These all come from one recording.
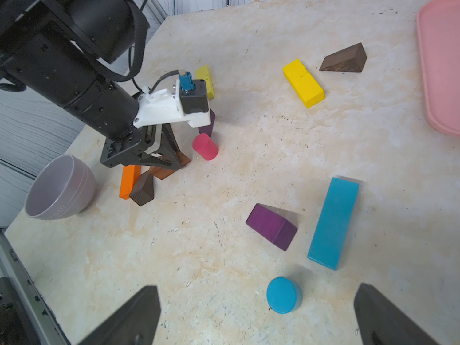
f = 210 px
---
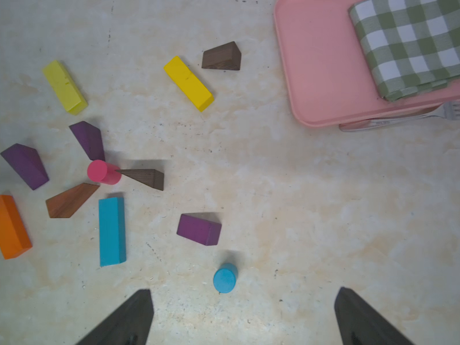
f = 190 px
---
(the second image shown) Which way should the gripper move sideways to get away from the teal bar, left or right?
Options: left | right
right
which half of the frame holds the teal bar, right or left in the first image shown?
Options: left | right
right
